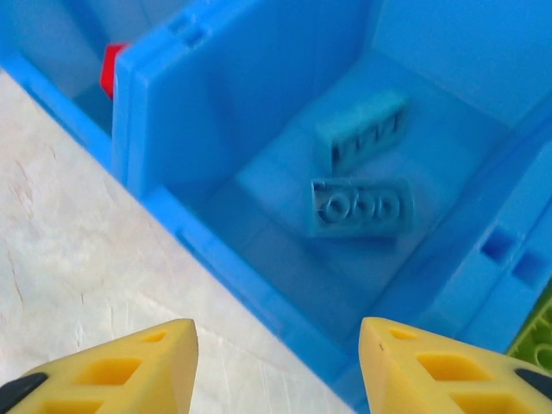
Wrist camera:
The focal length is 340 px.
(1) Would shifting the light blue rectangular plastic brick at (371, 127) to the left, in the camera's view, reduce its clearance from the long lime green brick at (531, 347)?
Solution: no
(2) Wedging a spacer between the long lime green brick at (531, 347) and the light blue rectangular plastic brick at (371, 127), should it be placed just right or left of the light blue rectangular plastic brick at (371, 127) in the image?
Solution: right
